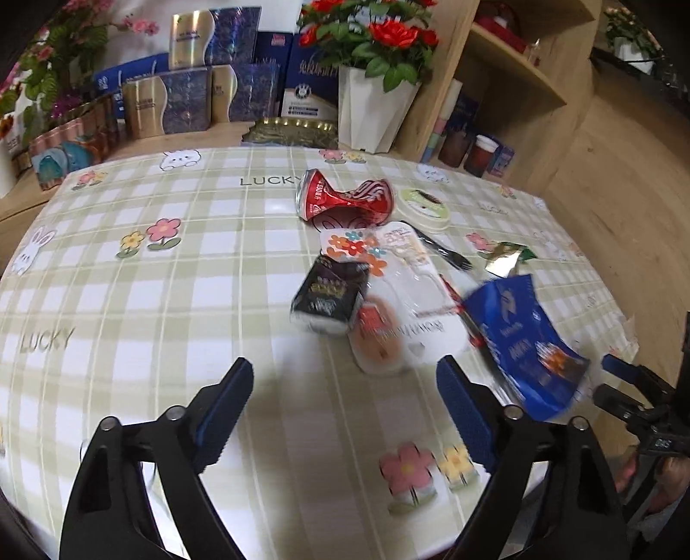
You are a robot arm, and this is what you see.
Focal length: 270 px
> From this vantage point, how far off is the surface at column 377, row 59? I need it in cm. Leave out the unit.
32.0
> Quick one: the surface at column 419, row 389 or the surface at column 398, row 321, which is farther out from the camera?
surface at column 398, row 321
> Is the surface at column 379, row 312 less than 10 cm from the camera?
no
